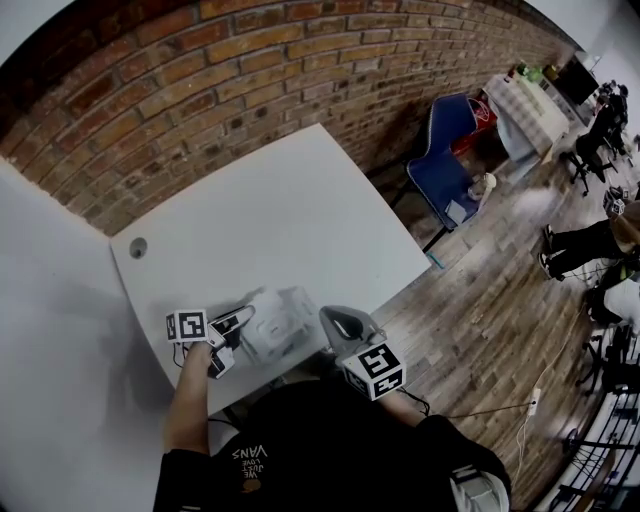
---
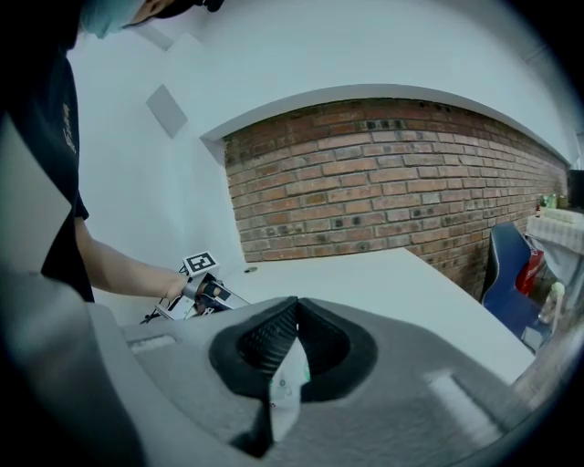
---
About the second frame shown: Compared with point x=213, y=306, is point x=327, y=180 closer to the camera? No
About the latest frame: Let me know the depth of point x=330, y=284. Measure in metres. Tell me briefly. 0.424 m, roughly.
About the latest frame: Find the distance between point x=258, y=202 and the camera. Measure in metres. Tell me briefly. It's 0.655 m away.
